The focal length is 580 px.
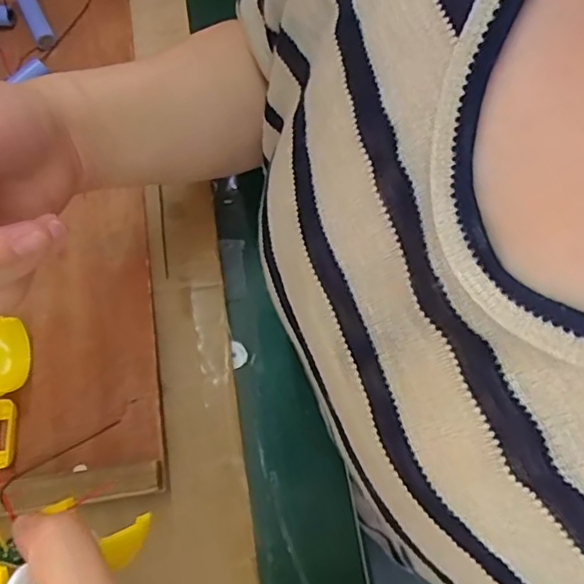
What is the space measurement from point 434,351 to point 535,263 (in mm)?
51

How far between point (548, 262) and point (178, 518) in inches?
11.86

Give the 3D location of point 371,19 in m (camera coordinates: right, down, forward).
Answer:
(0.031, -0.108, 0.219)

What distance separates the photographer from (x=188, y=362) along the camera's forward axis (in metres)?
0.42

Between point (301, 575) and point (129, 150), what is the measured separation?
29.4 cm

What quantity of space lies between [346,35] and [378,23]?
0.068 feet

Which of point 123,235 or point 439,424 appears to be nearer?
point 439,424

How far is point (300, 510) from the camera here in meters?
0.41

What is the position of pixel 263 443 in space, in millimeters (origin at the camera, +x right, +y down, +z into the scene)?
(-22, 104, 418)

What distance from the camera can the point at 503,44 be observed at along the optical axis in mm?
182

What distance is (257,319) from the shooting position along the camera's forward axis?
1.466ft

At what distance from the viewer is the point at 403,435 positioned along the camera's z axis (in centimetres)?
23.8

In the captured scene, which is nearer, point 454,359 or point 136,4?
point 454,359

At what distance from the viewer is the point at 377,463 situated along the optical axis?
0.26 meters

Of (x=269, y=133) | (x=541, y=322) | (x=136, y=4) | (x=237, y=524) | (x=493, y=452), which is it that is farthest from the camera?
(x=136, y=4)

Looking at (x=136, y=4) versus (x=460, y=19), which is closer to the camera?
(x=460, y=19)

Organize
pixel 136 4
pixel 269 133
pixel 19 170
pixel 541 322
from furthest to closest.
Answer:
pixel 136 4 > pixel 269 133 > pixel 19 170 > pixel 541 322

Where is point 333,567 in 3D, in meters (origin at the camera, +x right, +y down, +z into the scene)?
(0.025, 0.178, 0.408)

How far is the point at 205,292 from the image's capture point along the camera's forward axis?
1.429 ft

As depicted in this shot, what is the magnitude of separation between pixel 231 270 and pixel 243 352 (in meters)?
0.07

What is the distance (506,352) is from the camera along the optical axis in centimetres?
19.9

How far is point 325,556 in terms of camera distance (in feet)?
1.34

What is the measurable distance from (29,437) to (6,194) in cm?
20.5
